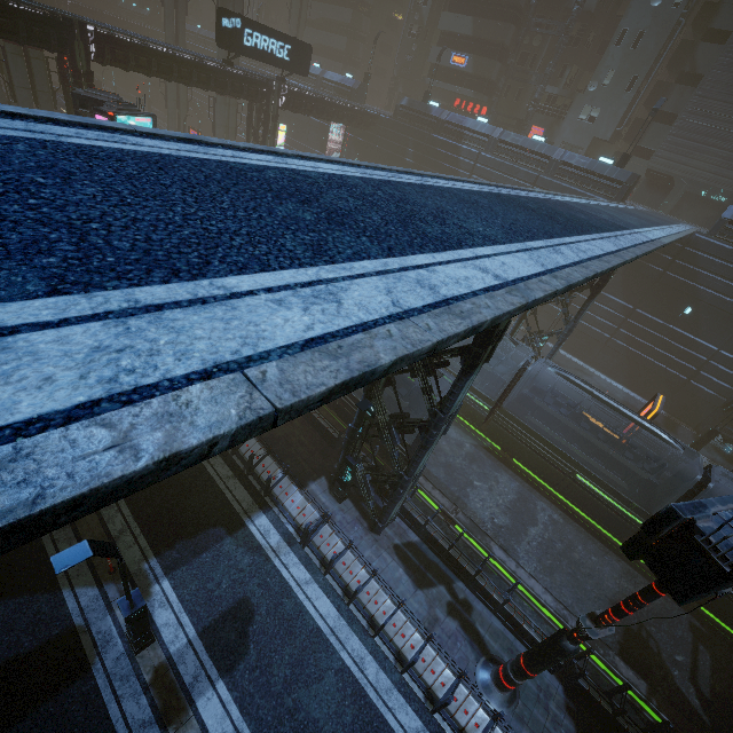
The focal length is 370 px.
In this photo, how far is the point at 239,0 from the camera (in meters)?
33.3

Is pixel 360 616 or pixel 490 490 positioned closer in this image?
pixel 360 616

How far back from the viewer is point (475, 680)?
37.4 feet

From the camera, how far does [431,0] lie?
42.9 m

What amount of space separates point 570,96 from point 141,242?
164 ft

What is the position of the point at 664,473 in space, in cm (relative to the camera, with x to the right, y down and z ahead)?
(1755, 630, 2156)

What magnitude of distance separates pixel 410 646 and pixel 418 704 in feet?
4.48

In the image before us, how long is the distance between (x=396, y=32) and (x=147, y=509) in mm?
73202

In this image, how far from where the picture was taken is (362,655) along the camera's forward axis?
1115 cm

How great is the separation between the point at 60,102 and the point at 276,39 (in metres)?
30.7

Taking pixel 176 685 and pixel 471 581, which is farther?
pixel 471 581

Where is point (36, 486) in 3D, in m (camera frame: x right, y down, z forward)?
(-0.92, 0.33, 1.03)

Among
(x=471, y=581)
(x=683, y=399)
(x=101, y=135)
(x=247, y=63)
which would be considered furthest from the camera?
(x=247, y=63)

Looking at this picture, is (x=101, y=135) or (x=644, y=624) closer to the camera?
(x=101, y=135)

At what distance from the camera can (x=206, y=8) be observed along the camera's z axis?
73.3 m

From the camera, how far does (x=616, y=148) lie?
45094 mm

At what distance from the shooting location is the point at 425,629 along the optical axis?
11.1 m

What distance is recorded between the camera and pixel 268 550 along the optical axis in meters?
12.8

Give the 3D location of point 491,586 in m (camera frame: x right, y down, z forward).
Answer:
(4.43, 7.79, 12.95)

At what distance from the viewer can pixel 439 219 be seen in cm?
532

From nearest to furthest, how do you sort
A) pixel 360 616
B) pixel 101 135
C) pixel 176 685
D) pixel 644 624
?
1. pixel 101 135
2. pixel 176 685
3. pixel 360 616
4. pixel 644 624

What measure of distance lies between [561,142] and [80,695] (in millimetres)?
52472

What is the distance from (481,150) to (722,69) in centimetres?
1918
